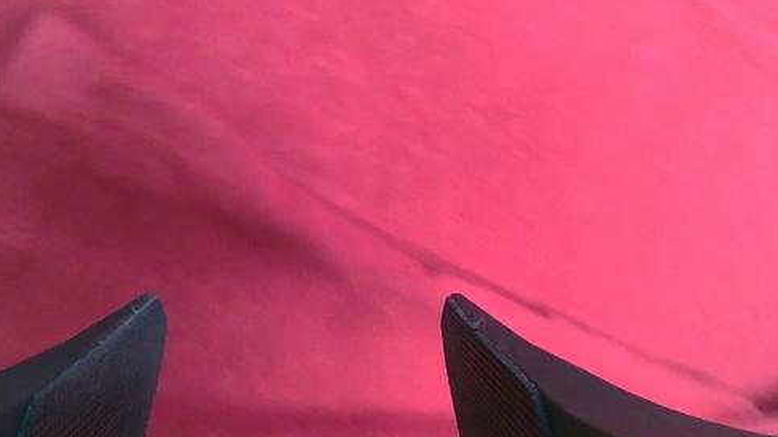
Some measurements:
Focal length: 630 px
If I'm looking through this camera, how far away is the red cloth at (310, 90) (cm)?

approximately 19.0 centimetres

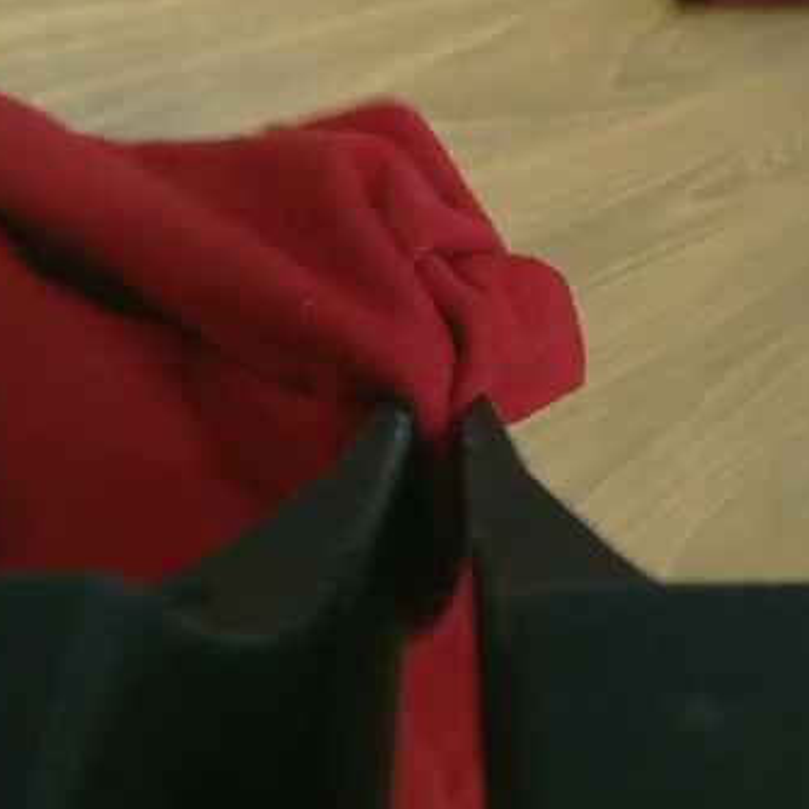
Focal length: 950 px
If I'm looking through this camera, how far away is the red cloth at (6, 340) (cm)?

approximately 21.2 centimetres

